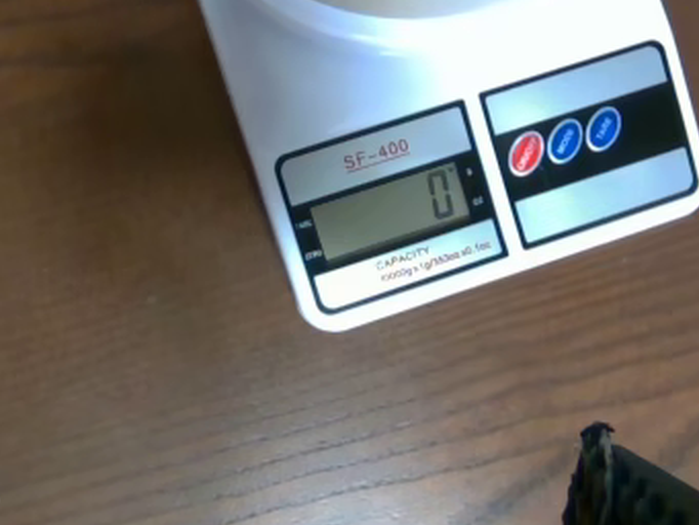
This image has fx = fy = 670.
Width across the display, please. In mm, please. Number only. 19
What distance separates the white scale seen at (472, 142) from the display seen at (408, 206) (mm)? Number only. 30
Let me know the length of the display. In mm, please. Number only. 51
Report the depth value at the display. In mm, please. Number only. 223
